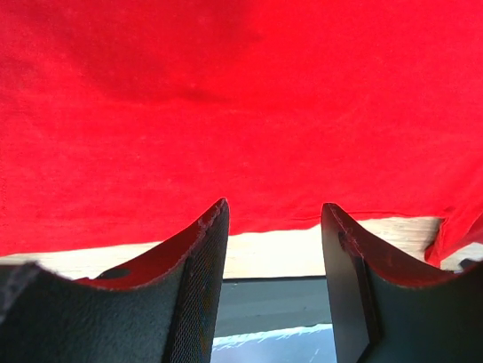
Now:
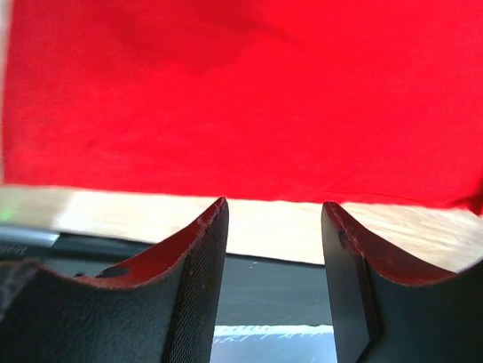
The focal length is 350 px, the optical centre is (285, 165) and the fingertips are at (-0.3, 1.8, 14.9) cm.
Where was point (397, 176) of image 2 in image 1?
[367, 195]
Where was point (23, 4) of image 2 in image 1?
out of view
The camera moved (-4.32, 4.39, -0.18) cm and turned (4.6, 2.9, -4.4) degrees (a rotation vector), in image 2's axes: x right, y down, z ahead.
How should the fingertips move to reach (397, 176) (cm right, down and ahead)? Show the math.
Same point in image 1: (367, 195)
Lens distortion: small
With the camera's turn undone = (367, 195) rotated by (-4.6, -2.9, 4.4) degrees = (346, 229)
Parallax in y = 229 - 176 = 53 px
Pixels from centre = 229 - 165 = 64 px
Depth = (focal length × move down - pixels from centre × move ahead) / parallax = (350 × 4.39 - 64 × (-0.18)) / 53 = (1536.5 - (-11.52)) / 53 = 1548.02 / 53 = 29.2 cm
Right of the camera = (x - centre x) × depth / focal length = (397 - 285) × 29.2 / 350 = 9.3 cm
Down from the camera = (y - centre y) × depth / focal length = (176 - 165) × 29.2 / 350 = 0.9 cm
From the fingertips = (right, down, depth) - fingertips = (9.3, 0.9, 29.2) - (-0.3, 1.8, 14.9) = (9.6, -0.9, 14.3) cm
If I closed now, would that point be between the fingertips? no
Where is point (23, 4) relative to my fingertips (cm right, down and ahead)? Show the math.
Same point in image 1: out of view, so can't triangulate
Estimated depth ≈ 13.7 cm
Right of the camera ≈ -10.4 cm
Down from the camera ≈ -6.4 cm
From the fingertips = (right, down, depth) - fingertips = (-10.4, -6.4, 13.7) - (-0.3, 1.8, 14.9) = (-10.1, -8.2, -1.2) cm
If I closed now, would that point be between the fingertips? no
